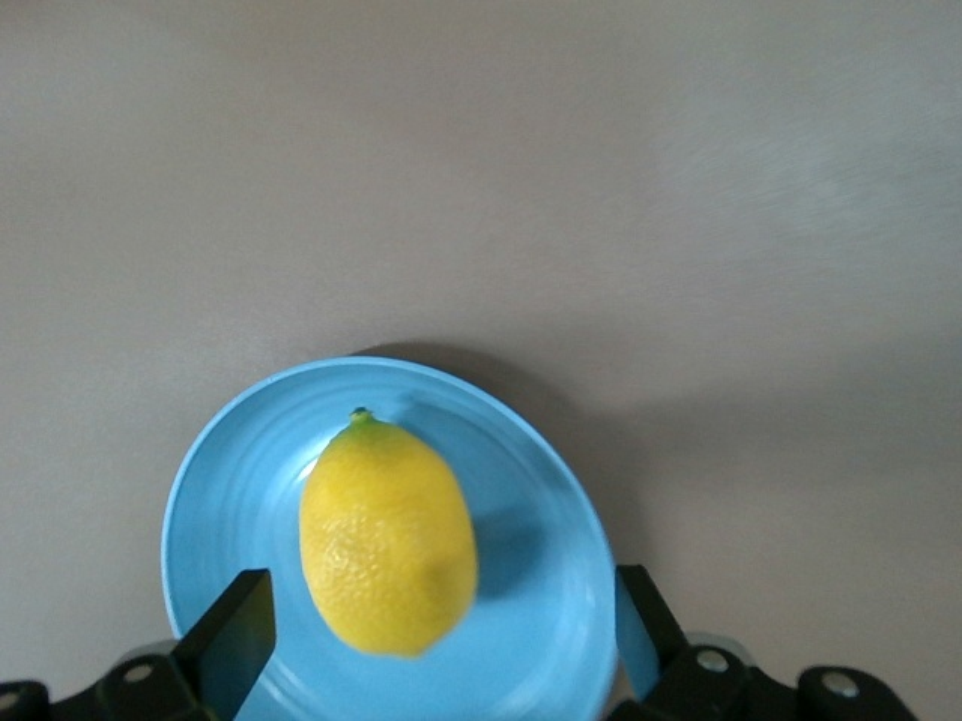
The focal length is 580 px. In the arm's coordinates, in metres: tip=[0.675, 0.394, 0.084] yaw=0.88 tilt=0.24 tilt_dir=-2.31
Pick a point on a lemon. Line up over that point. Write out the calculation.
Lemon: pixel (388, 536)
Spot straight below the gripper: (498, 493)
Gap right in the picture ≈ -0.025 m
Gap up in the picture ≈ 0.002 m
Picture right, in the arm's axes = (cos(yaw), sin(yaw)) = (cos(0.88), sin(0.88)) = (0.637, 0.771)
Picture up, in the arm's axes = (-sin(yaw), cos(yaw)) = (-0.771, 0.637)
Move = gap right × picture right + gap up × picture up = -0.025 × (0.637, 0.771) + 0.002 × (-0.771, 0.637) = (-0.017, -0.018) m
Goal = tip + move = (0.675, 0.394) + (-0.017, -0.018) = (0.658, 0.376) m
Distance to move = √((-0.017)² + (-0.018)²) = 0.025 m
Lined up to begin with (within 0.02 m)? 0.025 ≥ 0.02, so no
